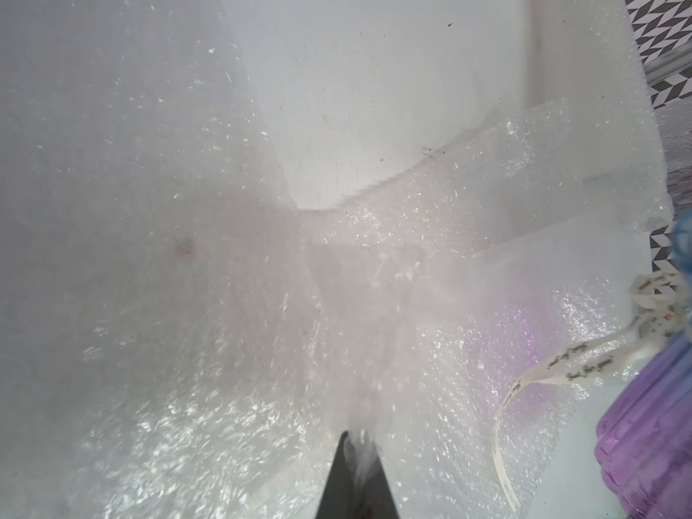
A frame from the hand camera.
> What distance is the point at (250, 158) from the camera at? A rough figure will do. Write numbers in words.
sixteen centimetres
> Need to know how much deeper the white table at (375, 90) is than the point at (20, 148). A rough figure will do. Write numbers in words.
twelve centimetres
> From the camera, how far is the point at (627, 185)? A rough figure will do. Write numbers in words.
thirty-one centimetres
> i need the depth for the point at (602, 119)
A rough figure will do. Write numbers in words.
thirty-three centimetres
